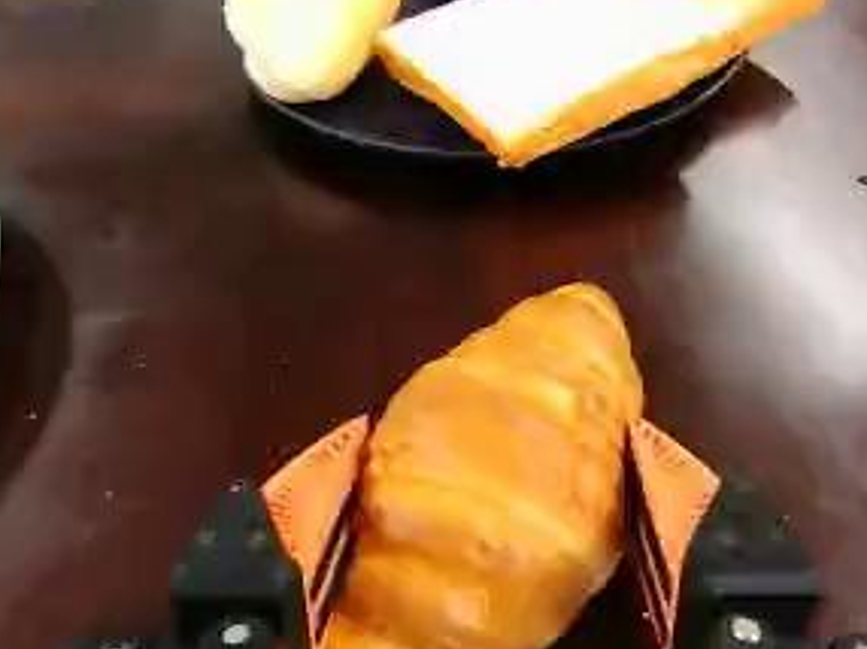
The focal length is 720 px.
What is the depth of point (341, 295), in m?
0.254
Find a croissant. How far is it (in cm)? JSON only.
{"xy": [492, 480], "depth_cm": 15.9}
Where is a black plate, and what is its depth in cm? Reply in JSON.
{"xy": [377, 116], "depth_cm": 30.8}
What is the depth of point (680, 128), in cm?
31.7
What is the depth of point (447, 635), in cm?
14.7
